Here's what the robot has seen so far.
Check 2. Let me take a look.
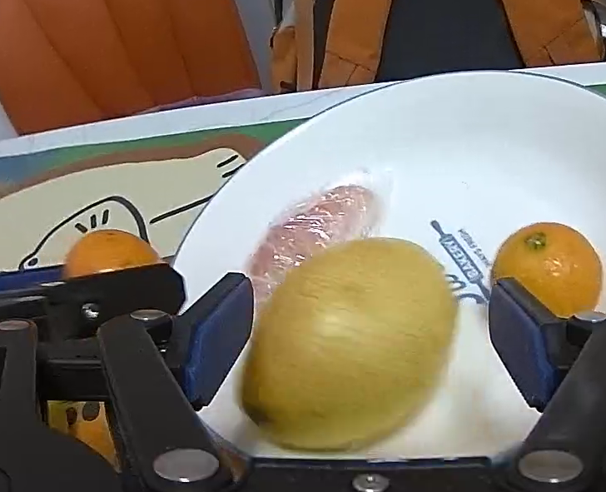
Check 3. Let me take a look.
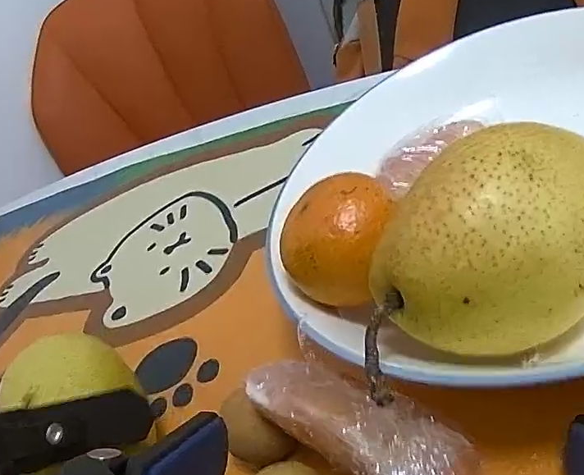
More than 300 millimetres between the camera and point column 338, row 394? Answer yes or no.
no
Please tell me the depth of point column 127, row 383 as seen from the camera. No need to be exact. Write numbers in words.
two hundred eleven millimetres
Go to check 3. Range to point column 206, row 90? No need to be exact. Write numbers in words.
one thousand twenty-five millimetres
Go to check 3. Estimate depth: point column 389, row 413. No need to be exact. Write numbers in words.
one hundred forty-three millimetres
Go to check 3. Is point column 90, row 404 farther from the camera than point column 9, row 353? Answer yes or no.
no
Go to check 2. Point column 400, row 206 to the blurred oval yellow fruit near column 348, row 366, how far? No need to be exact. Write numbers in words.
one hundred twenty-five millimetres
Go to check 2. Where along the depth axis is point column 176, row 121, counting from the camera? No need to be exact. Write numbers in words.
four hundred sixty-two millimetres
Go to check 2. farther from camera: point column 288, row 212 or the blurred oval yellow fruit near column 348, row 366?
point column 288, row 212
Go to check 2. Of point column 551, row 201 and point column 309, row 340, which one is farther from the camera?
point column 551, row 201
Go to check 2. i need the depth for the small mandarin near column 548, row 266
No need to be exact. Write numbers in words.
one hundred eighty-eight millimetres
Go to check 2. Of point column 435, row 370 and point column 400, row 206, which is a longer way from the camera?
point column 400, row 206
